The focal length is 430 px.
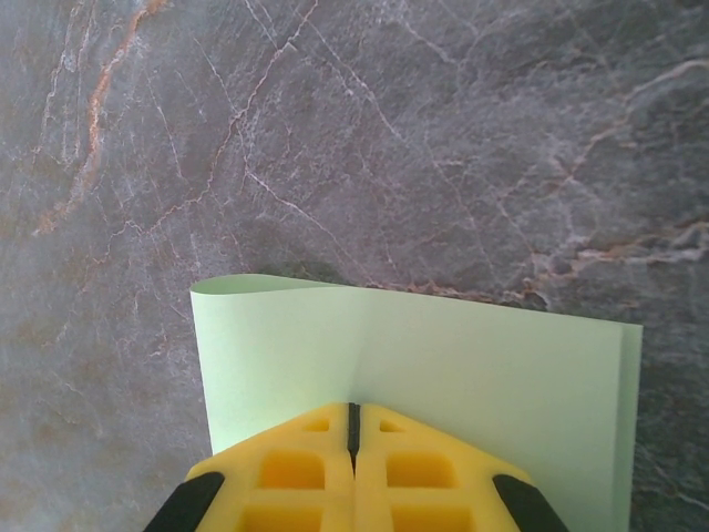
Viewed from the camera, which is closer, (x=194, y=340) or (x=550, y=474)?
(x=550, y=474)

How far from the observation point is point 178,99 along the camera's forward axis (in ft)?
0.381

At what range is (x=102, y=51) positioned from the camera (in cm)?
13.8

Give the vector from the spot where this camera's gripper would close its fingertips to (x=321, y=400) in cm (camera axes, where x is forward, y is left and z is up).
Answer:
(0.2, 0.9, 0.5)

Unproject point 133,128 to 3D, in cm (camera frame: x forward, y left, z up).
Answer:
(13.4, 7.0, 4.2)

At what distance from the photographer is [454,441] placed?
0.073 m

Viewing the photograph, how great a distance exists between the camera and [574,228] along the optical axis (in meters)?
0.062

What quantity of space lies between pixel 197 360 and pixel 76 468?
171 millimetres

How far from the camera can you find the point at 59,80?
0.163m

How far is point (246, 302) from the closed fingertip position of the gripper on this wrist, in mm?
37

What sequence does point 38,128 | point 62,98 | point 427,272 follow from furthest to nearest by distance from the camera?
point 38,128 > point 62,98 > point 427,272

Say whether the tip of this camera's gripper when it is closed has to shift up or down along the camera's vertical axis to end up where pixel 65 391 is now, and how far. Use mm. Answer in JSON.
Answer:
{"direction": "down", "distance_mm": 33}

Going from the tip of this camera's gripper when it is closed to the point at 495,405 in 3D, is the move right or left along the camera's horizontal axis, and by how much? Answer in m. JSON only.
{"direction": "right", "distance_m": 0.023}

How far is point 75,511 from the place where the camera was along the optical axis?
10.03 inches

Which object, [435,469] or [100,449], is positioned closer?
[435,469]

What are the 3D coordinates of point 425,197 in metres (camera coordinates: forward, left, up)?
(0.075, -0.012, 0.011)

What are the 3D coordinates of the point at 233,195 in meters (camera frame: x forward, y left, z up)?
(0.109, 0.032, 0.017)

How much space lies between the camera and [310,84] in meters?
0.087

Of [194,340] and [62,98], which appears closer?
[194,340]

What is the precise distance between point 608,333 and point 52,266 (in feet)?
0.760

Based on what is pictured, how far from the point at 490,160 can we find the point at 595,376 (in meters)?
0.036

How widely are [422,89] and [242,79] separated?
48 millimetres

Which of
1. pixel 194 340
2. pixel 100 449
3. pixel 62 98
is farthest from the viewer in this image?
pixel 100 449

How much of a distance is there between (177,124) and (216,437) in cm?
8.5

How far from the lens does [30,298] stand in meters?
0.236

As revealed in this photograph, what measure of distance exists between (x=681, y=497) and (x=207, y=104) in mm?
120

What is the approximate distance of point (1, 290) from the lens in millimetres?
274
